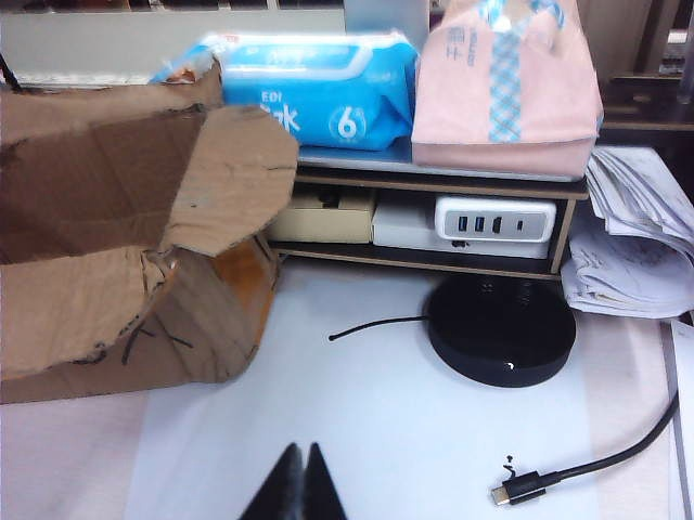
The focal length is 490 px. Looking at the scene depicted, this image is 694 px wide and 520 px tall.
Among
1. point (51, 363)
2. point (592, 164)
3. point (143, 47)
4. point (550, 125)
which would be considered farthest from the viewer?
point (143, 47)

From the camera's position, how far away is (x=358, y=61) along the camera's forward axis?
0.35 metres

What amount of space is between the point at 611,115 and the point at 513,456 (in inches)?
10.67

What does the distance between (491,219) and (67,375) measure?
29.1cm

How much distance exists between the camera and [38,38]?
602 millimetres

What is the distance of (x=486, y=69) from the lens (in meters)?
0.30

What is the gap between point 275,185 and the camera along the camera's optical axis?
0.804 ft

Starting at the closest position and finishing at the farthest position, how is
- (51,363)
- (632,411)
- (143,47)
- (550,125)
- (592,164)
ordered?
(51,363)
(550,125)
(632,411)
(592,164)
(143,47)

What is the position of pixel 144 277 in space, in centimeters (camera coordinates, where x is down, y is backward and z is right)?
(0.8, -21.2, -8.9)

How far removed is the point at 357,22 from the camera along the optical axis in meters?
0.42

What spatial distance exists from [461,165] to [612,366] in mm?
169

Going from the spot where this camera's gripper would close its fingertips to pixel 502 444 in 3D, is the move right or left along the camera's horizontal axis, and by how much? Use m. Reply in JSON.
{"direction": "right", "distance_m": 0.096}

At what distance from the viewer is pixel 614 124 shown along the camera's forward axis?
0.38 m

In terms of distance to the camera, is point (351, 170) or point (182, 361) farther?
point (351, 170)

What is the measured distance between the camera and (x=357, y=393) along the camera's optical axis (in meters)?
0.32

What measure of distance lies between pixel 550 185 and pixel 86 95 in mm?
299

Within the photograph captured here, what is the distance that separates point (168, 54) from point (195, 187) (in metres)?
0.38

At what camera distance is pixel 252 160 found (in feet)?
0.84

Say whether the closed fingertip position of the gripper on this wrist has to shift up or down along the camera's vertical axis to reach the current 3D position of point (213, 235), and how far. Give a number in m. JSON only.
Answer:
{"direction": "up", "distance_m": 0.048}

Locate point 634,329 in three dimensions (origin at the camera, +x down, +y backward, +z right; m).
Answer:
(0.051, -0.356, 0.202)

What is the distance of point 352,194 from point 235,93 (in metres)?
0.11

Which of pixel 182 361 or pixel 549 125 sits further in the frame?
pixel 182 361

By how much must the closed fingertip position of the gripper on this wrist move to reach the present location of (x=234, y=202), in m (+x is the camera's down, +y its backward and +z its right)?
(-0.065, -0.143, -0.049)

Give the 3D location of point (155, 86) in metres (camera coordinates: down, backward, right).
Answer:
(-0.111, -0.318, -0.127)

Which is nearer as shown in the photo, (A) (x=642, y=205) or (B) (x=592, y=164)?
(A) (x=642, y=205)

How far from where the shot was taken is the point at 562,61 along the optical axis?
286 millimetres

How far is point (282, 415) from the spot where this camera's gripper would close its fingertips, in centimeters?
22.8
